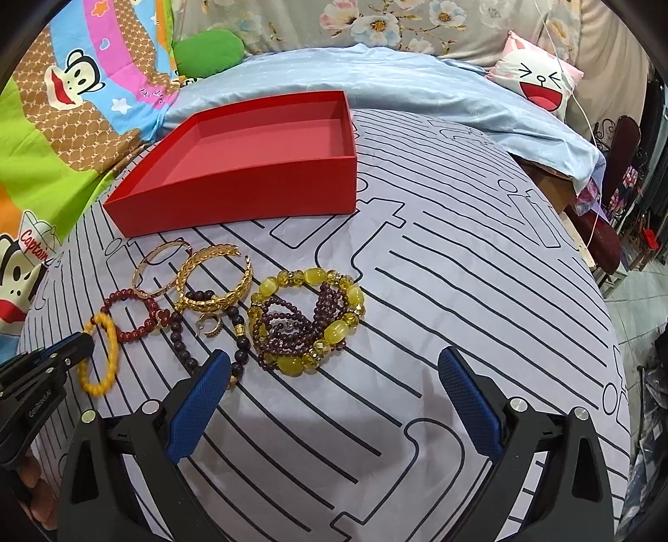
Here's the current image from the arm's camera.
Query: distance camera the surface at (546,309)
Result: about 0.142 metres
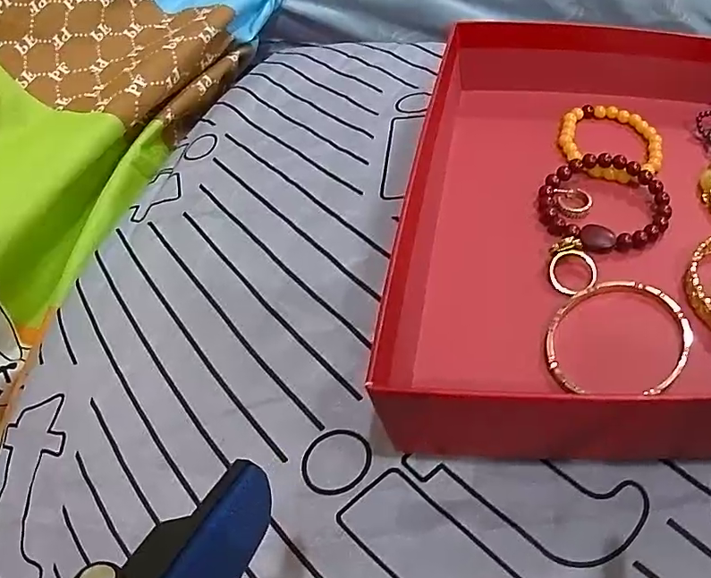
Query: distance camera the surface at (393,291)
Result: about 0.177 metres
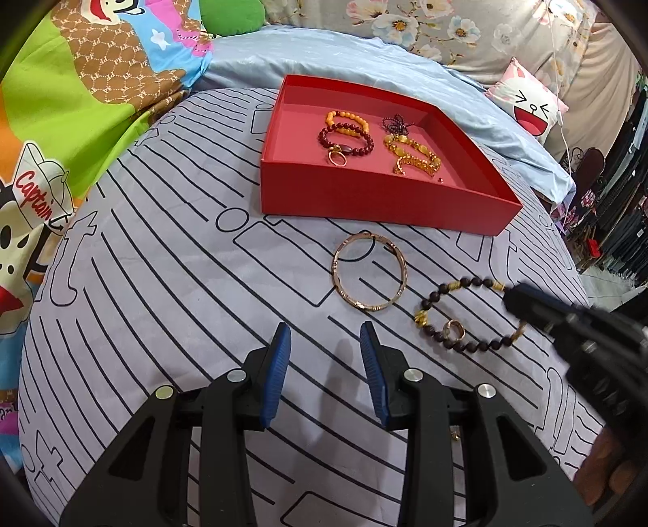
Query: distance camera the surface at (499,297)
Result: about 0.185 metres
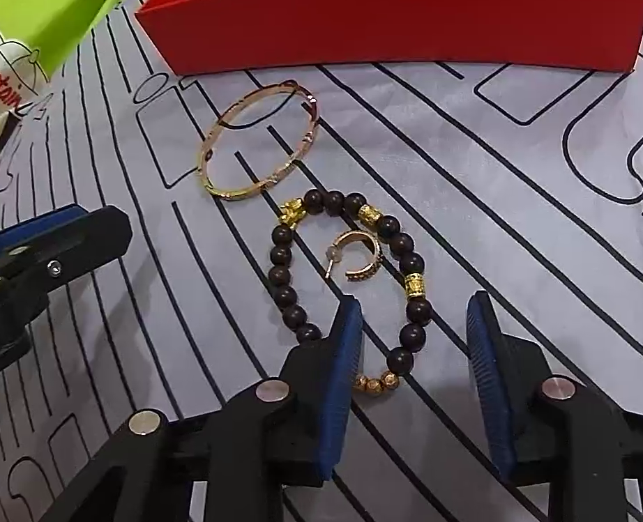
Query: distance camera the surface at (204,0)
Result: about 0.168 metres
